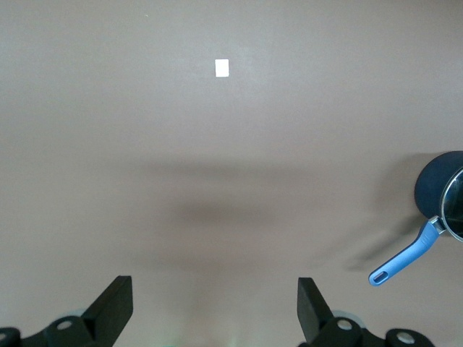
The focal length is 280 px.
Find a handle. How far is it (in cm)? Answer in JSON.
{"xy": [430, 231], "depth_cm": 52.7}
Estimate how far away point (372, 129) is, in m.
0.55
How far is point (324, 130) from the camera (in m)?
0.55
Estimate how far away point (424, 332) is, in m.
0.67
